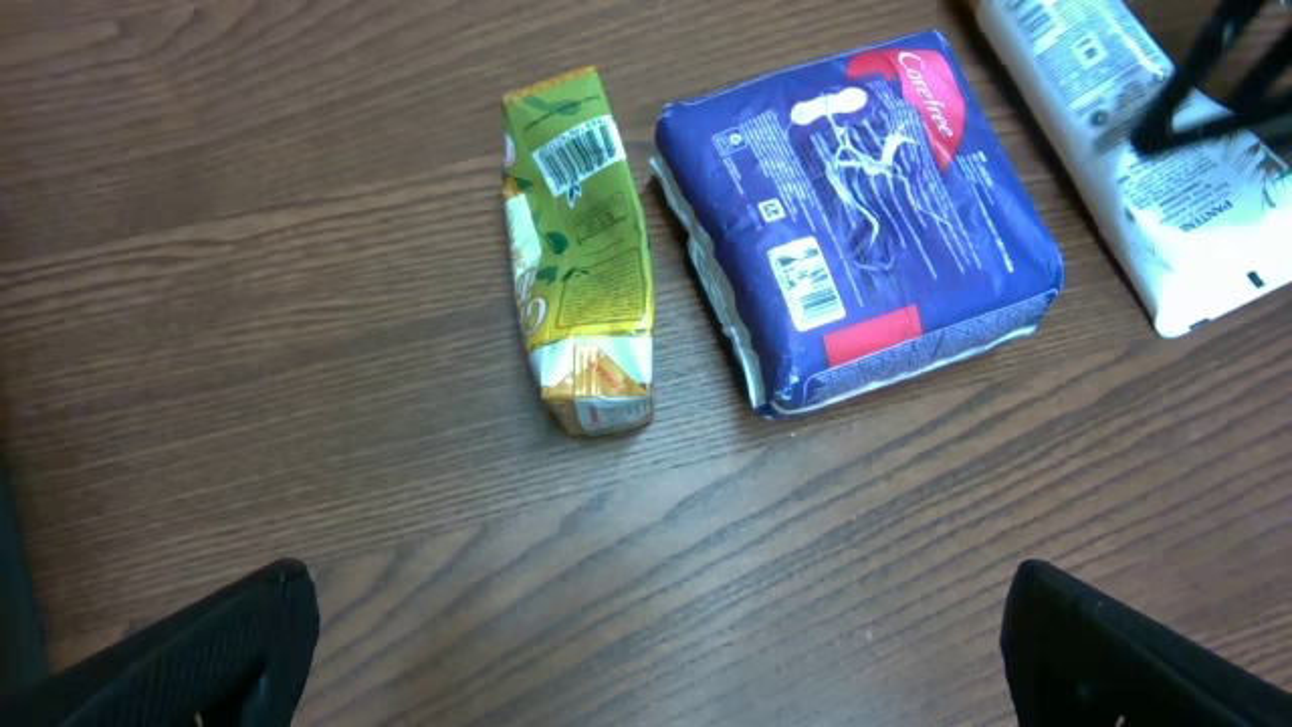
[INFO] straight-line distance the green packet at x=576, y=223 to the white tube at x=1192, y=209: 0.268 meters.
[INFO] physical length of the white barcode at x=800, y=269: 0.032 meters.
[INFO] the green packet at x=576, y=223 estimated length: 0.137 meters.
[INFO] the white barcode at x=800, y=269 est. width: 0.018 meters.
